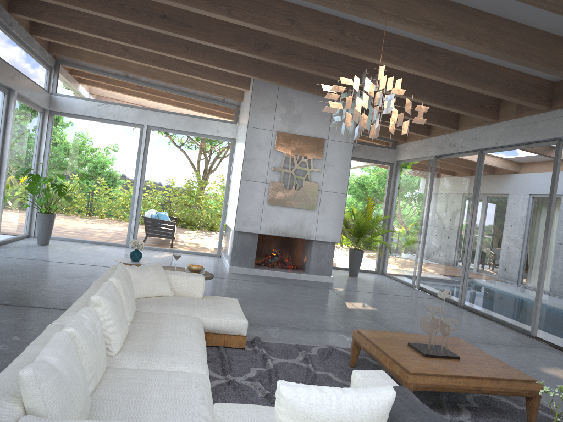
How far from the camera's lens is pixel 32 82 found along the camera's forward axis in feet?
29.4

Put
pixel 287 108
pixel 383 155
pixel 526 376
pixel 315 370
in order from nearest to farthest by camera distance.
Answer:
pixel 526 376 < pixel 315 370 < pixel 287 108 < pixel 383 155

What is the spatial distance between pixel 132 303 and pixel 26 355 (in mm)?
1533

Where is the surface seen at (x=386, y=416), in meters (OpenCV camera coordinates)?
(0.42, 0.83, 1.97)

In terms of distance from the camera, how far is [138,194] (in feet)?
34.7

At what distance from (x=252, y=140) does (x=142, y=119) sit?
3.05 metres

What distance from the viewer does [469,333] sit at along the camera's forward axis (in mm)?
6410

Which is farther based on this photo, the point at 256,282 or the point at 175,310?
the point at 256,282

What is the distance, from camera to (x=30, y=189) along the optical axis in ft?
28.6

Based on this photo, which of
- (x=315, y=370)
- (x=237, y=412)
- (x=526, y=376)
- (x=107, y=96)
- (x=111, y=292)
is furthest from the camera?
(x=107, y=96)

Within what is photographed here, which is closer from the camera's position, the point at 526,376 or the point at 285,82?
the point at 526,376

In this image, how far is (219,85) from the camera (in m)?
10.3

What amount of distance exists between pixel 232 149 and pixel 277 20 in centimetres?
520

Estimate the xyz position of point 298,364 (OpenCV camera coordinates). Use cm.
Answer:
(14, 133, 421)

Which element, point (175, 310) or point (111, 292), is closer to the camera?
point (111, 292)

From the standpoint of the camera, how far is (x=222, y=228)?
431 inches

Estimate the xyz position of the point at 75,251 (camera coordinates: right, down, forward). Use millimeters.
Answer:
(-3819, 749, 9042)

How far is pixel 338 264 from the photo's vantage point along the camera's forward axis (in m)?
11.5

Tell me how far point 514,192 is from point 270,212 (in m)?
4.08

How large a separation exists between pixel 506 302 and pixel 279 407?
254 inches

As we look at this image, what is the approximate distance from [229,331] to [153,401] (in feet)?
6.48

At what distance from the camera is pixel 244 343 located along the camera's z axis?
442 cm

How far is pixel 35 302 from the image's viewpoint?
5149mm
